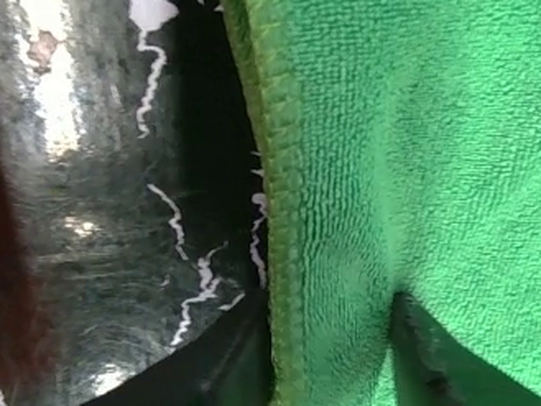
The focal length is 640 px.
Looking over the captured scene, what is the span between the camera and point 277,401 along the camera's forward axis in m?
0.12

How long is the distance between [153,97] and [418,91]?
0.05m

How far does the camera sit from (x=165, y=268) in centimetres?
14.6

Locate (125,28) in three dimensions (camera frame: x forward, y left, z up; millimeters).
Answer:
(122, 26, 32)

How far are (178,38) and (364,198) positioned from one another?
0.05 meters

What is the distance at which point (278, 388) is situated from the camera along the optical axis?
12.4 centimetres

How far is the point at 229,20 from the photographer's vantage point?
0.380ft

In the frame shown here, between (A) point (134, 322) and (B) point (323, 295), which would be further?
(A) point (134, 322)

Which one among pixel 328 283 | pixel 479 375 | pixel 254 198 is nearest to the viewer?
pixel 479 375

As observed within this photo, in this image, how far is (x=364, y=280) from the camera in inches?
4.85

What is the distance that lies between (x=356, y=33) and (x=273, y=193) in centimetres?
2.9

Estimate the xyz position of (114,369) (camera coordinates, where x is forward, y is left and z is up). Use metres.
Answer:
(0.158, 0.038, -0.040)

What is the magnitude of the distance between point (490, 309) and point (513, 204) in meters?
0.03

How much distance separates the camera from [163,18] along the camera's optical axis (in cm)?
12.1

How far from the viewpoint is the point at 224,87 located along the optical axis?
0.13 meters

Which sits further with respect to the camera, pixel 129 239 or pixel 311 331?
pixel 129 239

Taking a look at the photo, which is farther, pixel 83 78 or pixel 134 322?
pixel 134 322

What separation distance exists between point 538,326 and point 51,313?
0.366ft

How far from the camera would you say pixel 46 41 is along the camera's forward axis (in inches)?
4.79

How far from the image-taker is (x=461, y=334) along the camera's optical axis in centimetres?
14.2

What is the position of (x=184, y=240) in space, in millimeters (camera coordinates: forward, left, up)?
(143, 18, -8)

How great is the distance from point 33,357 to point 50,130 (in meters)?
0.06

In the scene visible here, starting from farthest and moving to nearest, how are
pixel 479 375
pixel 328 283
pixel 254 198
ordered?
pixel 254 198 → pixel 328 283 → pixel 479 375
